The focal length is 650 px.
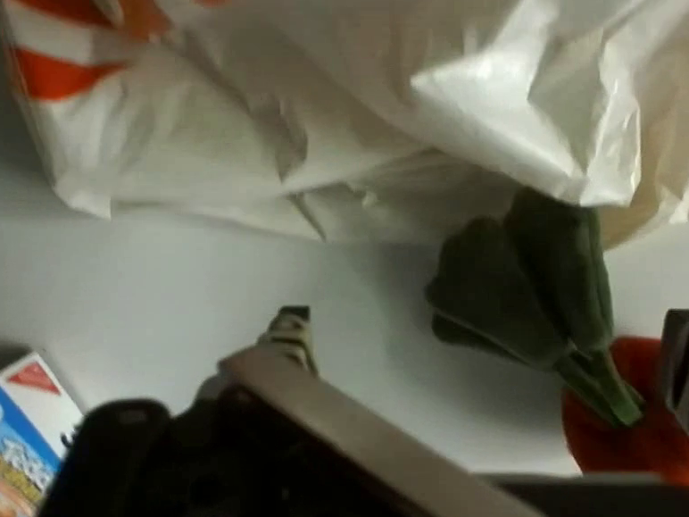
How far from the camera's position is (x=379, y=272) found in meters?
0.383

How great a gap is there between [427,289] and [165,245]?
175mm

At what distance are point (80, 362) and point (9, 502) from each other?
0.098 metres

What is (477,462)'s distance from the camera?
1.305 feet

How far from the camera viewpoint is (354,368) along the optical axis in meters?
0.403

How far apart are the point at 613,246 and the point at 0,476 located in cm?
37.1

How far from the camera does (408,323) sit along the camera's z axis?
0.386 metres

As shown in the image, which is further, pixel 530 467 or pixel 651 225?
pixel 530 467

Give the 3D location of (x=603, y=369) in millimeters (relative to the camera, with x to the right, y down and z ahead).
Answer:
(118, 50, 296)

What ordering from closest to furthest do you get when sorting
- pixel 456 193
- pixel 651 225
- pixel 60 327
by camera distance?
1. pixel 651 225
2. pixel 456 193
3. pixel 60 327

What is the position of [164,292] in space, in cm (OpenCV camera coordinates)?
(-11.6, 2.2, 42.7)

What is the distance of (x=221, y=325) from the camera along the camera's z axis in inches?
16.58

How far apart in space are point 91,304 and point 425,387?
0.749 ft

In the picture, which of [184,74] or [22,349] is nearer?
[184,74]

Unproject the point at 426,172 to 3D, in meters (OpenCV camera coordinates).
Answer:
(0.045, -0.047, 0.354)

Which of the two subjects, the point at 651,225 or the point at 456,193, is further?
the point at 456,193

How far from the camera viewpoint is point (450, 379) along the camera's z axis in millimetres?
387

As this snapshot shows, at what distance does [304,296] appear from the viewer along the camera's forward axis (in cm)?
40.0

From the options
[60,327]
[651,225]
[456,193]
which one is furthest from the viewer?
[60,327]

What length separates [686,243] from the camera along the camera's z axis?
13.16 inches

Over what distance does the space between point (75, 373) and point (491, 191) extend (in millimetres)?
313

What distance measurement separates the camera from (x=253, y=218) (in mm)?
389

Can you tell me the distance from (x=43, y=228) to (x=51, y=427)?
0.132 metres
